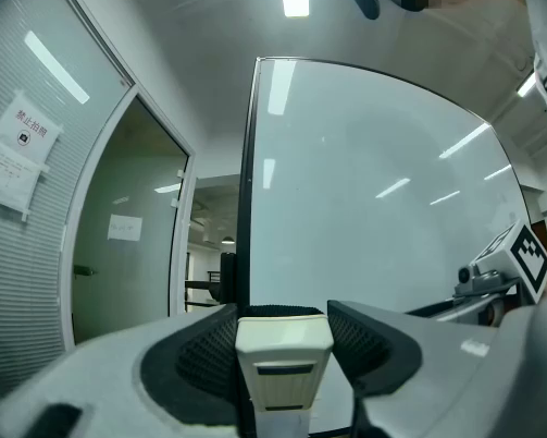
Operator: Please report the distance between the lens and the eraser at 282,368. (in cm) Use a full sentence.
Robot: Seen from the camera, the eraser at 282,368 lies at a depth of 6.1 centimeters.
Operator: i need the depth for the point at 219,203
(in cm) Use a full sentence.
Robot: The camera sees the point at 219,203 at a depth of 273.0 centimeters.
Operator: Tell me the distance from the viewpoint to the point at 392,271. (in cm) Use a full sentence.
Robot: From the viewpoint of this photo, the point at 392,271 is 21.6 centimeters away.
